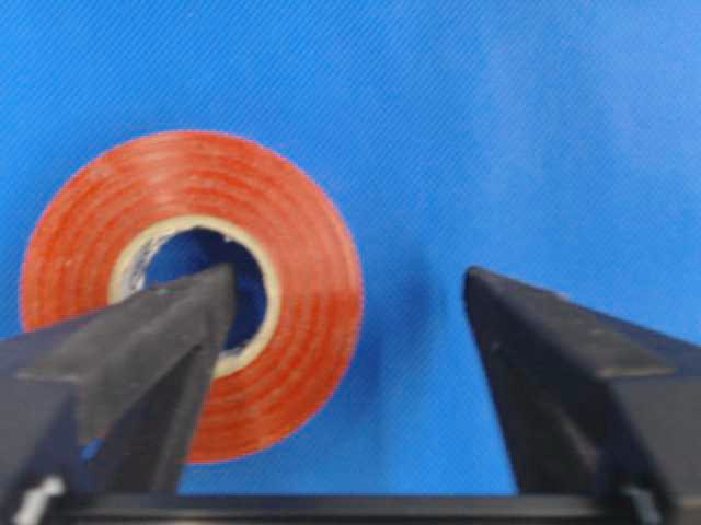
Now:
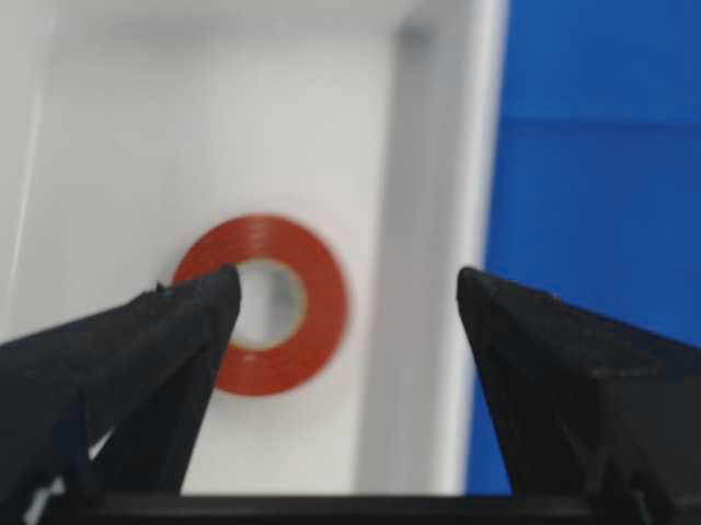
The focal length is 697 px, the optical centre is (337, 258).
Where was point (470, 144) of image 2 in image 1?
out of view
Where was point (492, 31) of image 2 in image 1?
out of view
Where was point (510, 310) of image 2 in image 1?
on the gripper
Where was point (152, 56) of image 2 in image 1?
out of view
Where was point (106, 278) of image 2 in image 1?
out of view
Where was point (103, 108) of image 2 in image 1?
out of view
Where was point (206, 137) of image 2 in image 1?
out of view
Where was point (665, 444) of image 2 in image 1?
on the gripper
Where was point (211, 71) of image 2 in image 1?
out of view
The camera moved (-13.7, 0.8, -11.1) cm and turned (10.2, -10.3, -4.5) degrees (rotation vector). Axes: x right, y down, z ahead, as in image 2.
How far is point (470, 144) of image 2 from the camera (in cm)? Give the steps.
Match in image 1: out of view, so can't triangulate
Estimated depth ≈ 26.0 cm
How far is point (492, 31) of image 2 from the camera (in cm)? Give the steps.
Match in image 1: out of view, so can't triangulate
Estimated depth ≈ 26.0 cm
